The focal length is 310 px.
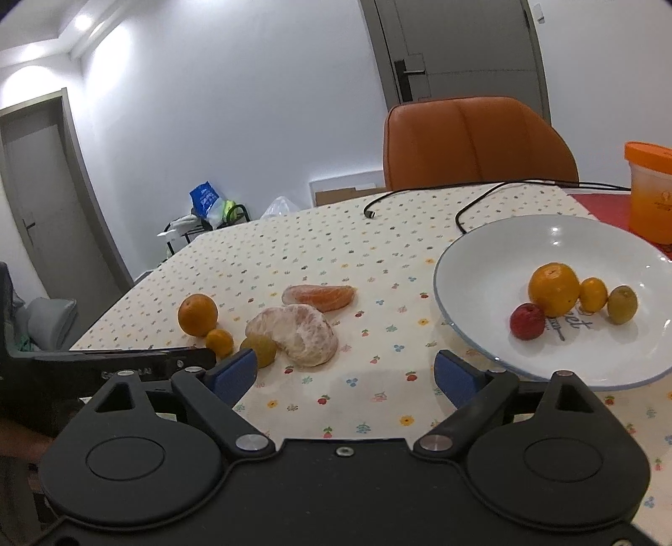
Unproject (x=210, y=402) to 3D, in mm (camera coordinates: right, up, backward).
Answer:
(-34, -32, -70)

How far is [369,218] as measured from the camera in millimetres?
452

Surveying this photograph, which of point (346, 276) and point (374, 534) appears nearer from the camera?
point (374, 534)

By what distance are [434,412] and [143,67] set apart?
99.98 inches

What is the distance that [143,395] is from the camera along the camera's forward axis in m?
0.068

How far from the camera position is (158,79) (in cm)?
154.5

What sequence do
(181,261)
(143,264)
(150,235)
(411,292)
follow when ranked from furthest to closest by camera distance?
1. (143,264)
2. (150,235)
3. (181,261)
4. (411,292)

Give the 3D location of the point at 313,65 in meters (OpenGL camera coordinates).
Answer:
(-0.173, 1.146, -1.411)

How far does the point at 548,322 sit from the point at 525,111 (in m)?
0.631

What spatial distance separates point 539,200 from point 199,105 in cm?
199.1

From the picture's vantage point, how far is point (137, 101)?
1.648 m

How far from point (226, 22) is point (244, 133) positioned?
0.758 m

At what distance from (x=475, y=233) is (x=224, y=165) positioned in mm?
1922

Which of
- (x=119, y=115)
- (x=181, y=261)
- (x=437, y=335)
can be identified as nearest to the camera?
(x=437, y=335)

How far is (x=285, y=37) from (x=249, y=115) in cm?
52.3

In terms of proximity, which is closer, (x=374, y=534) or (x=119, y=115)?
(x=374, y=534)

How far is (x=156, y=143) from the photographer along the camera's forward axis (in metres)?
1.811

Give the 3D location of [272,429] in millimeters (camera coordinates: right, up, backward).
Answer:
(-45, -93, -175)

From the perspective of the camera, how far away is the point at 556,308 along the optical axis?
176mm

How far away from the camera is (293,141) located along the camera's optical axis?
5.472ft

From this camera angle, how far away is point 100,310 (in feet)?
6.938

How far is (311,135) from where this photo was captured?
1.628 meters

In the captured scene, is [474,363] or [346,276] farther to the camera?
[346,276]
